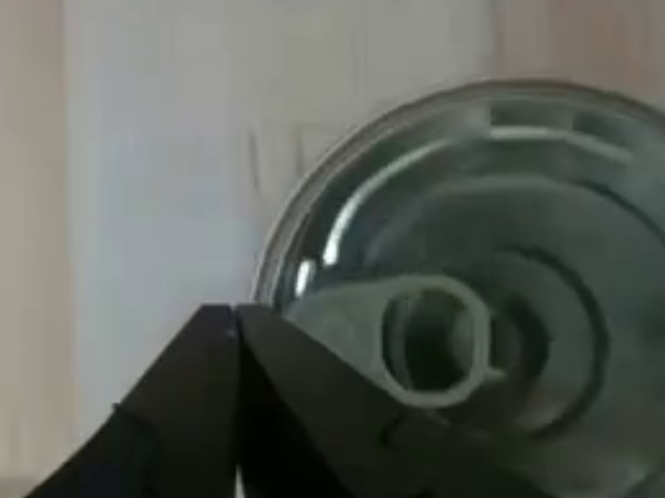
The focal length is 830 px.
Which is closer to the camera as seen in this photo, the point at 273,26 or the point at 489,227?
the point at 489,227

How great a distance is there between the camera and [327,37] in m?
0.182

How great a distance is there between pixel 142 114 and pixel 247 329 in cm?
10.3

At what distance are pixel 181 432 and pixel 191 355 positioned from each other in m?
0.018

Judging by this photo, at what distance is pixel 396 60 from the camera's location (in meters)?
0.181

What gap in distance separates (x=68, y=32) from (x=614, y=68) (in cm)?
11.9

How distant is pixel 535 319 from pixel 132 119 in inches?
3.75

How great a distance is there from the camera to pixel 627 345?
15.5 cm

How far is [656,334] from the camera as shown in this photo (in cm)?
15.4

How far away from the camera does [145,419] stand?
7.1 centimetres

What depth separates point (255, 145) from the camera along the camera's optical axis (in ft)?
0.603

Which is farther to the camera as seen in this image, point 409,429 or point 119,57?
point 119,57

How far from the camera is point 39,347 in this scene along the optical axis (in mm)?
189

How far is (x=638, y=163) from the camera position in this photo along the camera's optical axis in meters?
0.146

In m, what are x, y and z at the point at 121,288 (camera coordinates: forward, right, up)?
(0.187, -0.048, -0.009)

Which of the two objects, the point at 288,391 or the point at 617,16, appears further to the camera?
the point at 617,16

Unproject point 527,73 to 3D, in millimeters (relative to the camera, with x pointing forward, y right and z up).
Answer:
(179, 39, 36)
